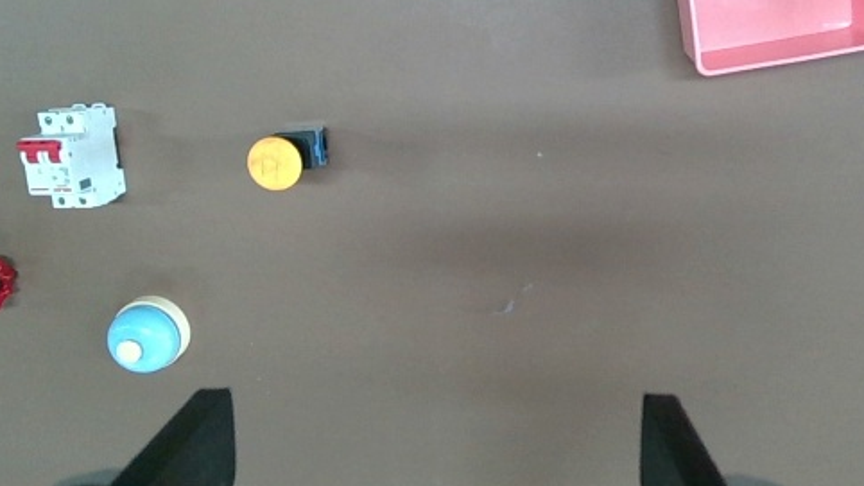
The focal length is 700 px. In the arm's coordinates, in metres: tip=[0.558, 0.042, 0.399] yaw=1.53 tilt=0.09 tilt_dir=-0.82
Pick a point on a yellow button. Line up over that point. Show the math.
Yellow button: at (273, 160)
Where the gripper would land: (503, 142)
Error right in the picture: about -0.162 m
Error up in the picture: about 0.000 m
Picture right, in the arm's axes = (cos(yaw), sin(yaw)) = (cos(1.53), sin(1.53)) = (0.041, 0.999)
Picture up, in the arm's axes = (-sin(yaw), cos(yaw)) = (-0.999, 0.041)
Move = error right * picture right + error up * picture up = -0.162 * (0.041, 0.999) + 0.000 * (-0.999, 0.041) = (-0.007, -0.162) m
Goal = tip + move = (0.558, 0.042) + (-0.007, -0.162) = (0.551, -0.120) m
Distance to move = sqrt((-0.007)^2 + (-0.162)^2) = 0.162 m
Lined up already (within 0.02 m)? 0.162 >= 0.02, so no
